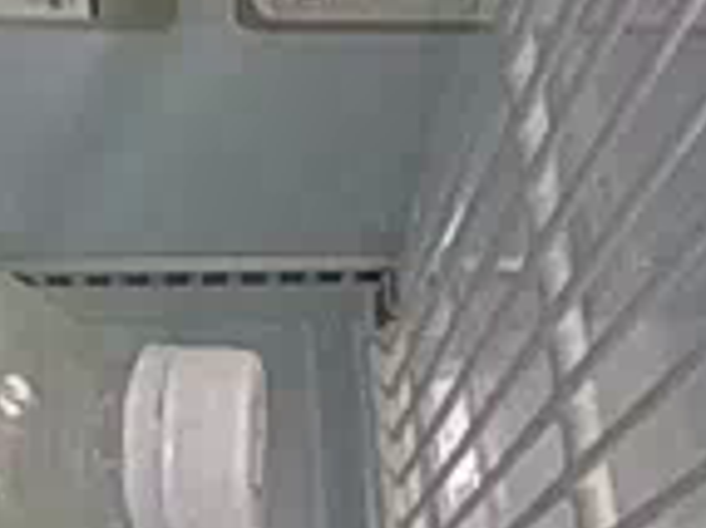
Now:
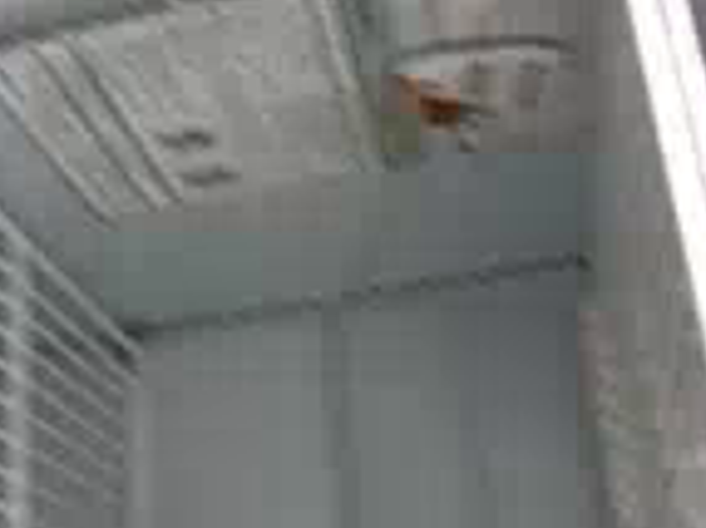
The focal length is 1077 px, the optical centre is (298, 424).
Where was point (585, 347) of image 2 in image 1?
[363, 416]
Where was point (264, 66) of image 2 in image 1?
out of view
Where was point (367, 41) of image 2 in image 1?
out of view
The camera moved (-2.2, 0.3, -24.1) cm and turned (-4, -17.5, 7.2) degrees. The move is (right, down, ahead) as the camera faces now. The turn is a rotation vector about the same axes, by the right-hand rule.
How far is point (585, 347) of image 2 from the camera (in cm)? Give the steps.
In image 1: (363, 416)
Lens distortion: small
With the camera's turn undone = (363, 416) rotated by (4, 17.5, -7.2) degrees = (704, 307)
Disparity in x = 704 - 585 = 119 px
Pixels from centre = 704 - 298 = 406 px
Depth = (focal length * move right - pixels from centre * move ahead) / disparity = (1077 * (-2.2) - 406 * (-24.1)) / 119 = (-2369.4 - (-9784.6)) / 119 = 7415.2 / 119 = 62.3 cm
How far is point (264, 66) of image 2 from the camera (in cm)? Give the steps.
In image 1: out of view, so can't triangulate
Depth: about 42.9 cm
